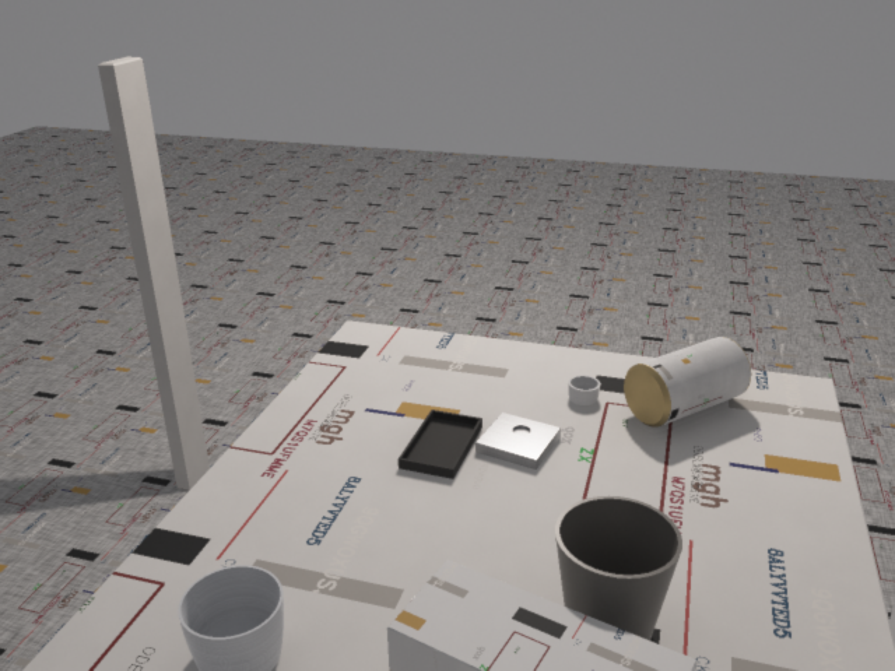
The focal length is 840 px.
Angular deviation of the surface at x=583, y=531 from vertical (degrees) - 9 degrees
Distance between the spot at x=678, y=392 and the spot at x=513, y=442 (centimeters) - 17cm
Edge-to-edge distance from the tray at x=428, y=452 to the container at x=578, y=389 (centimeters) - 11cm
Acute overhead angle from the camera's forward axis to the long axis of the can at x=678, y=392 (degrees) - 59 degrees
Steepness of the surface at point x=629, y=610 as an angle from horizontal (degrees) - 82 degrees
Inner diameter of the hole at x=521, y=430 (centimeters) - 2cm
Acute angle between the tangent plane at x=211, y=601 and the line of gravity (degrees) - 6 degrees
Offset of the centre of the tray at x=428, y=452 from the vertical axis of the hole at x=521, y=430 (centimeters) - 8cm
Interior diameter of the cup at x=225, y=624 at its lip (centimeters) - 7cm
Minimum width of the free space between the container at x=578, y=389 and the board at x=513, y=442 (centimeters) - 7cm
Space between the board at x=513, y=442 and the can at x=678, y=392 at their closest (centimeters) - 8cm
